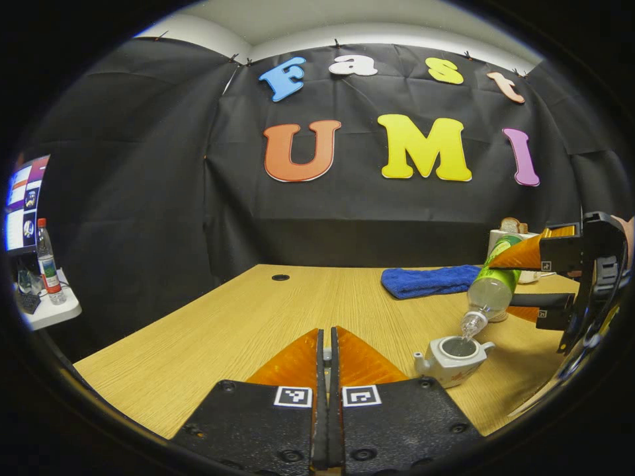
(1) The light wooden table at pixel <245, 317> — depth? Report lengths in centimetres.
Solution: 34.6 cm, roughly.
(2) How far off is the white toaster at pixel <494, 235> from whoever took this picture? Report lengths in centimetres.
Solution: 49.8 cm, roughly.
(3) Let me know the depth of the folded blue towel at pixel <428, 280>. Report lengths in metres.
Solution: It's 0.435 m away.
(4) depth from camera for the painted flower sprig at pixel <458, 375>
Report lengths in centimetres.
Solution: It's roughly 12.4 cm from the lens.
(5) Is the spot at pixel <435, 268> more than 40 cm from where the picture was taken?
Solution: Yes.
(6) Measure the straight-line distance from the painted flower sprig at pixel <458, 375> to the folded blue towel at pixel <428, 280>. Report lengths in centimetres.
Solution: That's roughly 33.6 cm.
